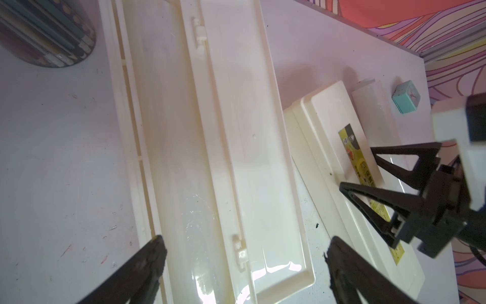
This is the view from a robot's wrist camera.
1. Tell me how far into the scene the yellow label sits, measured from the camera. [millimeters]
around 246 mm
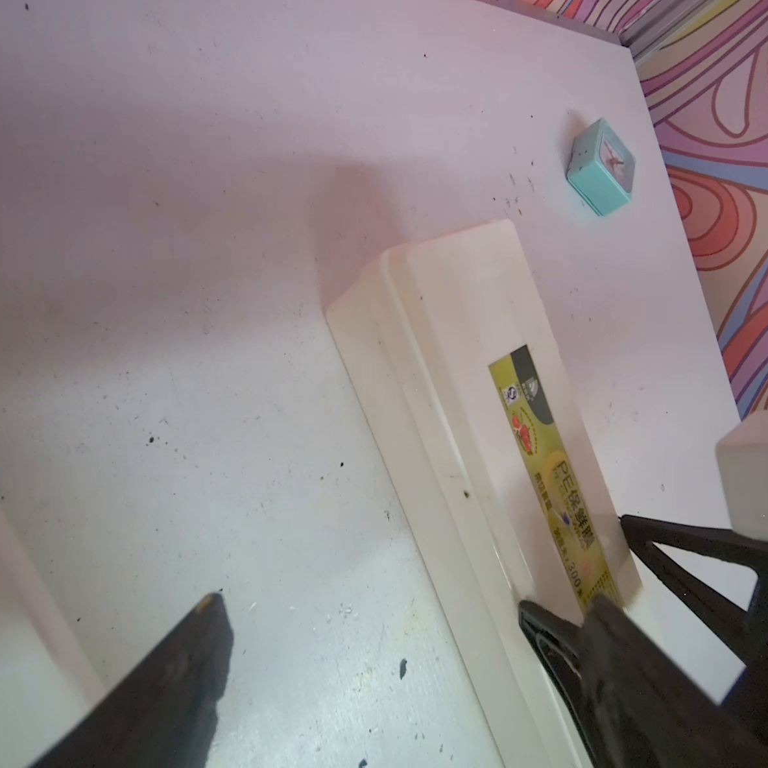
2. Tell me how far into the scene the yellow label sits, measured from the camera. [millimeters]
around 216 mm
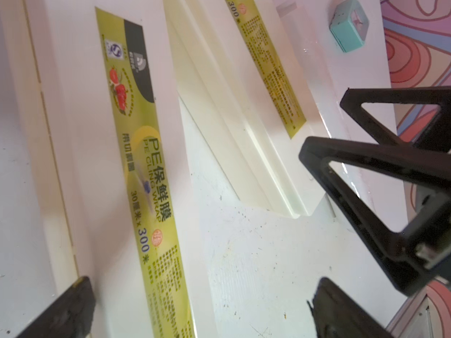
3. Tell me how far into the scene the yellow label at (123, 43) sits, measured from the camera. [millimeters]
around 122 mm
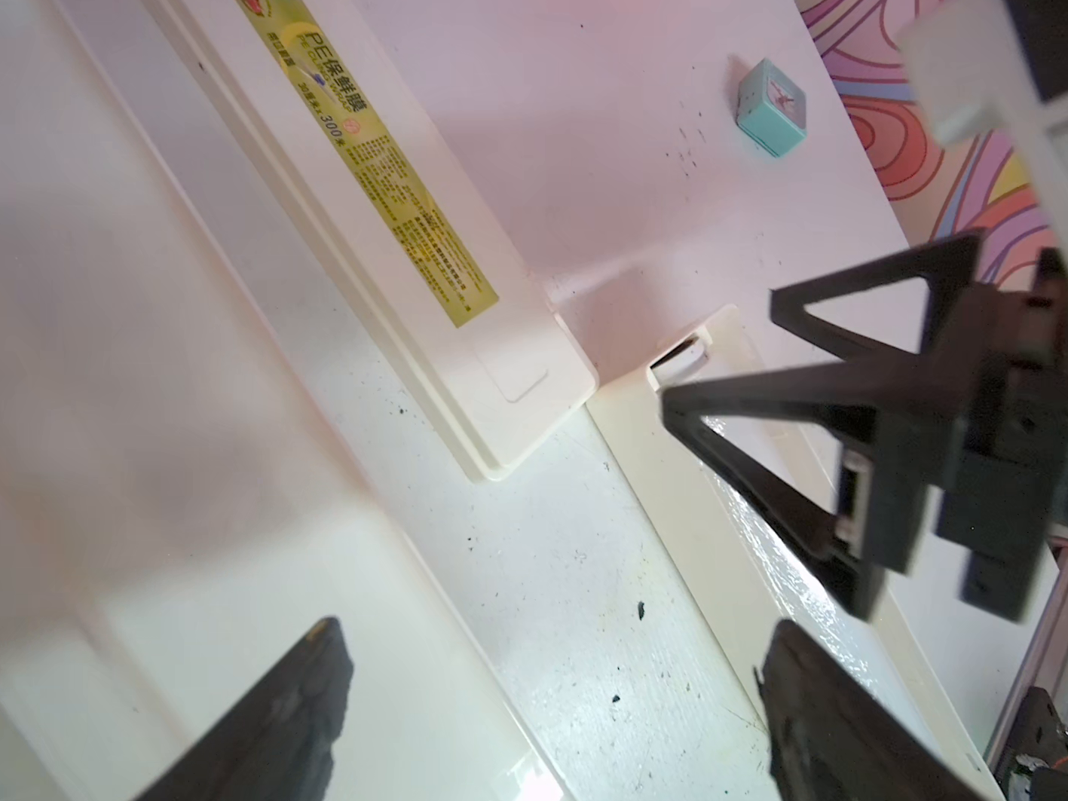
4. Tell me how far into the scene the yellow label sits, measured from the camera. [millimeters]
around 264 mm
